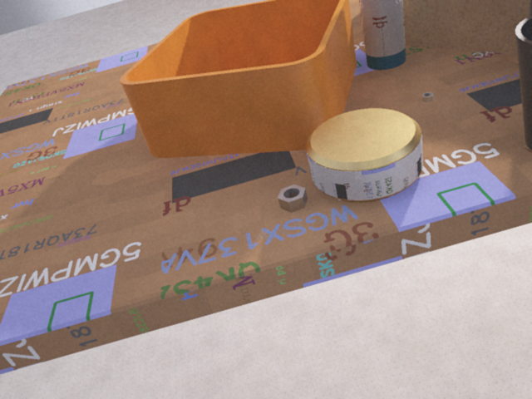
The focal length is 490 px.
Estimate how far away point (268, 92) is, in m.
0.41
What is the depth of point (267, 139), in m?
0.43
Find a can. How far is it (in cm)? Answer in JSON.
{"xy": [366, 155], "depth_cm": 33.9}
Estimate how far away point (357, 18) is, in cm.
68.4
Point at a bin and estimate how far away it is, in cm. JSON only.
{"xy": [244, 95], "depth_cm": 41.3}
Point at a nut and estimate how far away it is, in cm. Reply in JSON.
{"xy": [293, 198], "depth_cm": 36.1}
